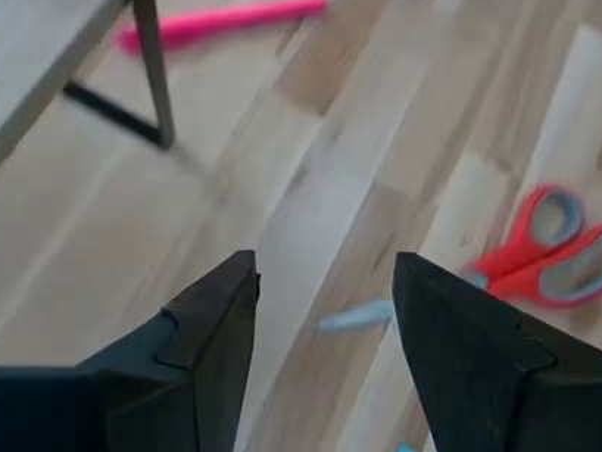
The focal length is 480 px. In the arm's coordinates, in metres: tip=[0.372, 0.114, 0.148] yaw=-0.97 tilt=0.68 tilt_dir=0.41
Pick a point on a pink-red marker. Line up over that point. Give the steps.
Pink-red marker: at (184, 28)
Where the gripper would land: (266, 319)
Error right in the picture: about -0.055 m
Error up in the picture: about 0.175 m
Picture right, in the arm's axes = (cos(yaw), sin(yaw)) = (cos(-0.97), sin(-0.97)) = (0.565, -0.825)
Picture up, in the arm's axes = (-sin(yaw), cos(yaw)) = (0.825, 0.565)
Move = error right * picture right + error up * picture up = -0.055 * (0.565, -0.825) + 0.175 * (0.825, 0.565) = (0.113, 0.144) m
Target = tip + move = (0.372, 0.114) + (0.113, 0.144) = (0.485, 0.258) m
Distance to move = sqrt(0.113^2 + 0.144^2) = 0.183 m
Lined up before the move (within 0.02 m)? 0.183 >= 0.02, so no
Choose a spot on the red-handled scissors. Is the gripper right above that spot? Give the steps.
Red-handled scissors: at (557, 264)
Where the gripper would land: (266, 319)
Error right in the picture: about 0.175 m
Error up in the picture: about 0.032 m
Picture right, in the arm's axes = (cos(yaw), sin(yaw)) = (cos(-0.97), sin(-0.97)) = (0.565, -0.825)
Picture up, in the arm's axes = (-sin(yaw), cos(yaw)) = (0.825, 0.565)
Move = error right * picture right + error up * picture up = 0.175 * (0.565, -0.825) + 0.032 * (0.825, 0.565) = (0.125, -0.126) m
Target = tip + move = (0.372, 0.114) + (0.125, -0.126) = (0.497, -0.012) m
Distance to move = sqrt(0.125^2 + (-0.126)^2) = 0.177 m
Lined up (within 0.02 m)? 0.177 >= 0.02, so no
